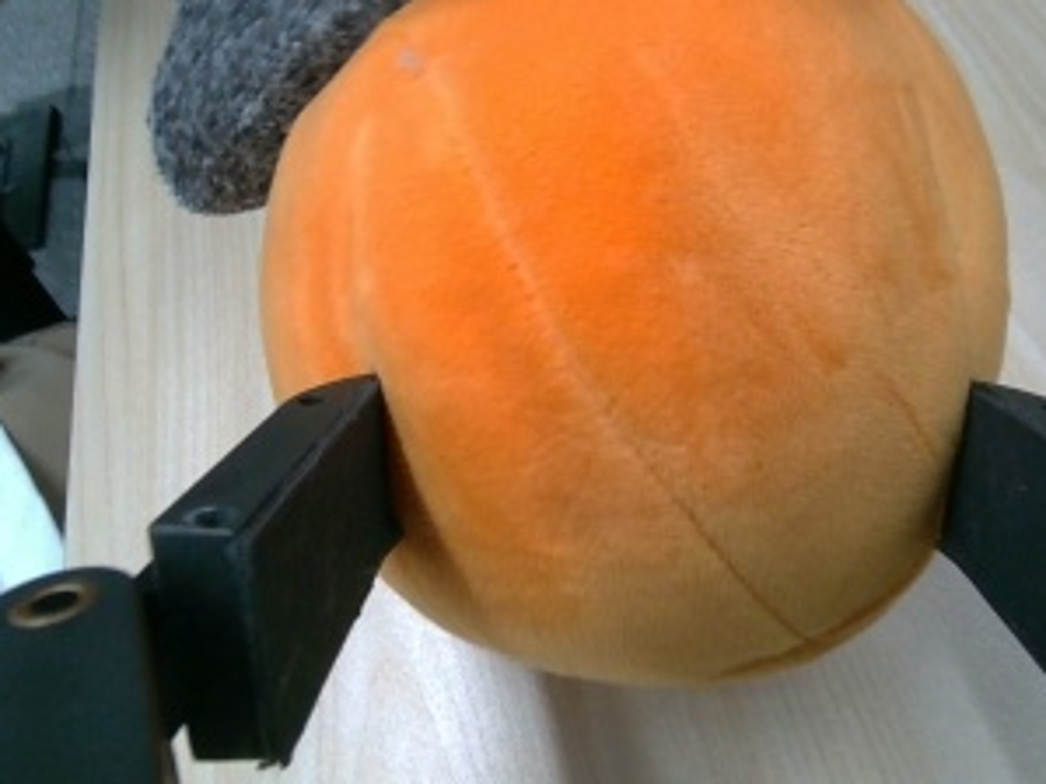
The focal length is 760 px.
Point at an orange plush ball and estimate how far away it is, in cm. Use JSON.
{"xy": [634, 232], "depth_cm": 7.7}
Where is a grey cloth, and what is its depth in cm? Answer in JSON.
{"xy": [281, 5], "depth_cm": 12.6}
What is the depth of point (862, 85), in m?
0.081
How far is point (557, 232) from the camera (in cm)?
7.7
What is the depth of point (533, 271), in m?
0.077
